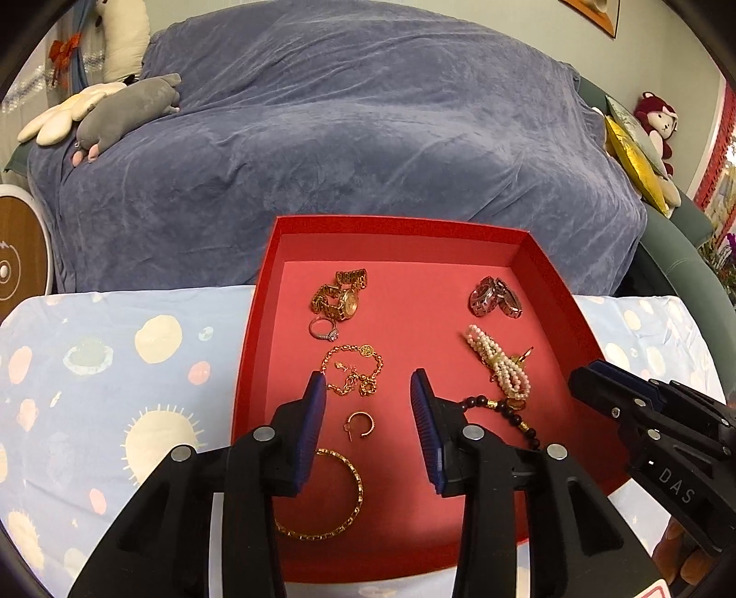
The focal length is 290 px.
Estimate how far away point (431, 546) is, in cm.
11.9
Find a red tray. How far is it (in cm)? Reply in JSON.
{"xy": [425, 267], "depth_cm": 26.4}
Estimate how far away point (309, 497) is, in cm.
13.3
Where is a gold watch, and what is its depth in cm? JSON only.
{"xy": [346, 287], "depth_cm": 22.9}
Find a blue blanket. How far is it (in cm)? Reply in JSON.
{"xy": [315, 106], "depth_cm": 63.8}
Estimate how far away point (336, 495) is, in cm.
13.6
